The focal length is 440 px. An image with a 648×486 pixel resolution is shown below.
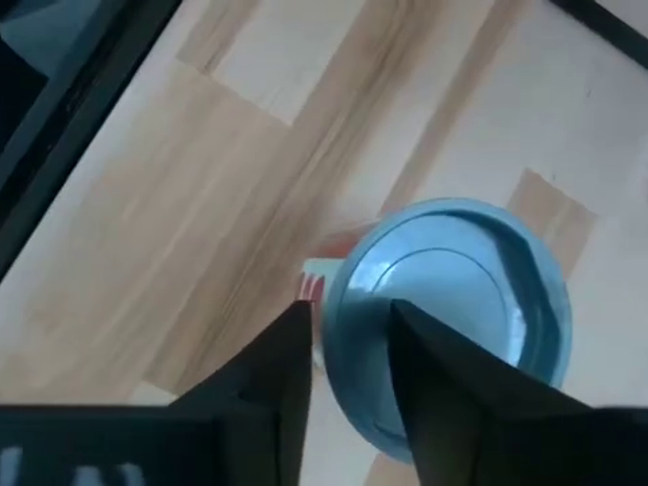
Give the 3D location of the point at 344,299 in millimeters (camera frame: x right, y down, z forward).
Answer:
(5, 13, 104)

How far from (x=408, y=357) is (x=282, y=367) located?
30 millimetres

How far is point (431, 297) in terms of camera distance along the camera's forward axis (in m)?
0.11

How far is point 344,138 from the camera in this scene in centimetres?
15.3

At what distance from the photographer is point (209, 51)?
14.5cm

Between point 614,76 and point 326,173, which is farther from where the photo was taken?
point 614,76

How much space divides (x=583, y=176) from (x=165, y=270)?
0.16m

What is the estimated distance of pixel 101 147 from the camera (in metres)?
0.14

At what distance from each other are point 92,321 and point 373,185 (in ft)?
0.34

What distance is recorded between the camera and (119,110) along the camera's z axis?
0.14 metres

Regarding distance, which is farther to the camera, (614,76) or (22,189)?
(614,76)

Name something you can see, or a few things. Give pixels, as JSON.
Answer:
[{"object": "can", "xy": [452, 324]}]

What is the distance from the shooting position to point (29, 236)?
13.4cm

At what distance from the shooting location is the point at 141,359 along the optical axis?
5.47 inches

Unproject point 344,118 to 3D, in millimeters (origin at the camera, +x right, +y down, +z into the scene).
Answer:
(7, -44, 153)

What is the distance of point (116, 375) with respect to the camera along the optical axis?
137 mm

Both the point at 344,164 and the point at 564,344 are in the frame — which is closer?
the point at 564,344
